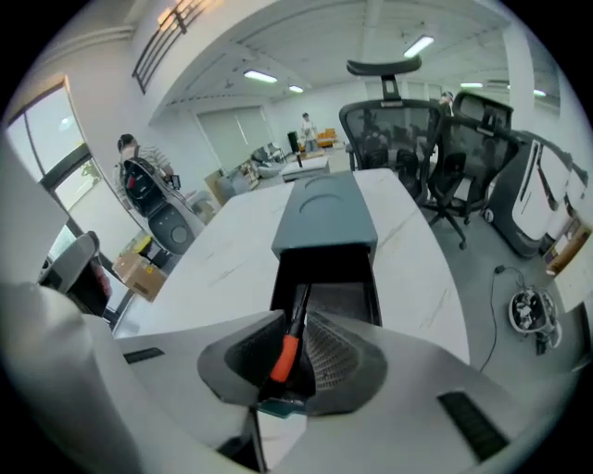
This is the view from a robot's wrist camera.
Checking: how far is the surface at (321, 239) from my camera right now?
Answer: 188 millimeters
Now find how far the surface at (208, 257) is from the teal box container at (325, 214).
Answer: 343 millimeters
